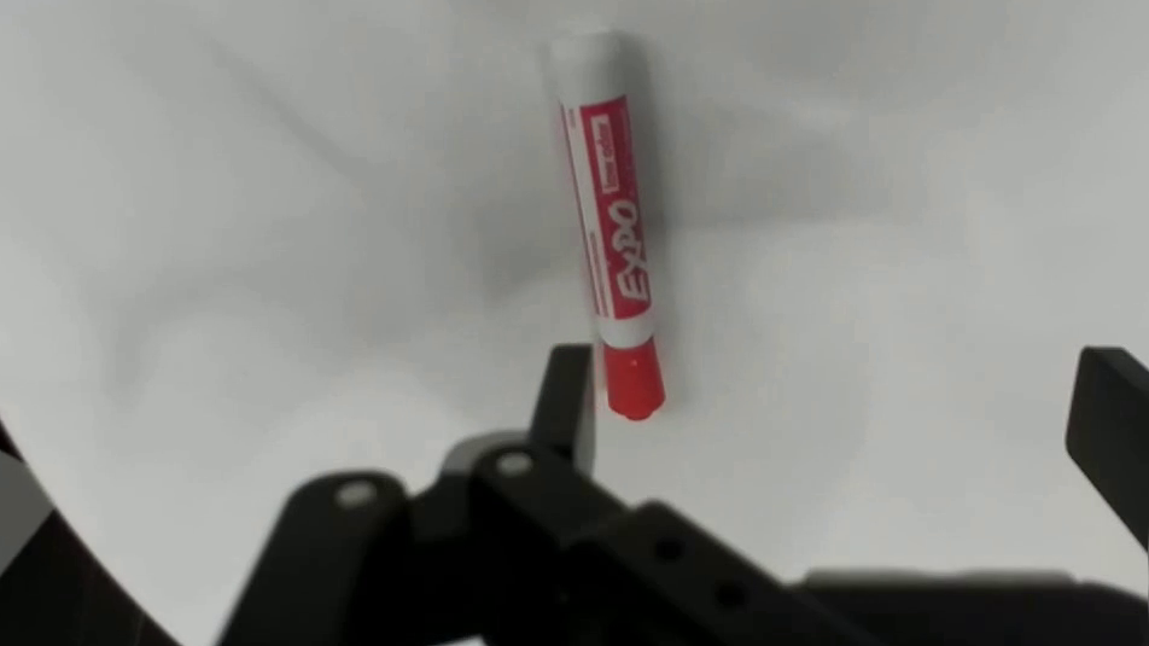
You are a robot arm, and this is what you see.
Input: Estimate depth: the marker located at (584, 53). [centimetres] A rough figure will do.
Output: 25 cm
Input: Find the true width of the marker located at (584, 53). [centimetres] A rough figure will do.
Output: 2 cm
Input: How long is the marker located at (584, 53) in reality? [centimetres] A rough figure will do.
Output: 12 cm
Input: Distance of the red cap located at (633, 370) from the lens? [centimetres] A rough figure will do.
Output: 28 cm
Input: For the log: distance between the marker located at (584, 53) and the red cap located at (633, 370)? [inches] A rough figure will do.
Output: 4 in
